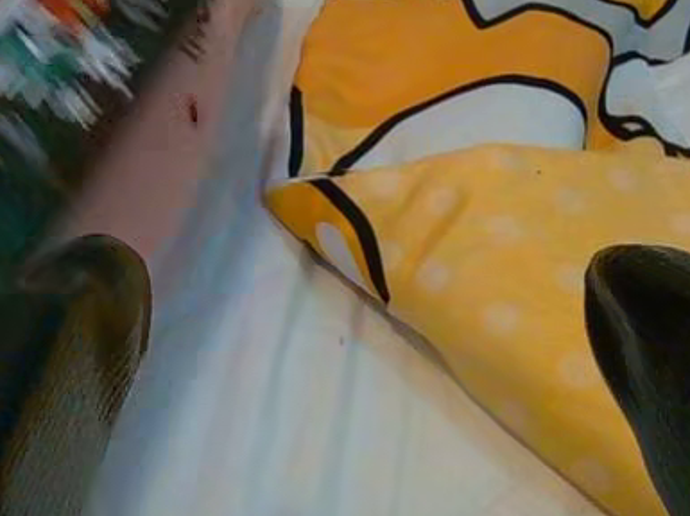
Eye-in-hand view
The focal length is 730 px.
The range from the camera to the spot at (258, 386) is 23.5 centimeters.
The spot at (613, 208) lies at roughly 24.3 centimeters from the camera.
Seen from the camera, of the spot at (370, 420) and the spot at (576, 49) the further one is the spot at (576, 49).
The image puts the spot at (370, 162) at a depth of 28.5 centimeters.
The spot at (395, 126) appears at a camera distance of 29.9 centimeters.
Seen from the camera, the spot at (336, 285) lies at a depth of 26.1 centimeters.
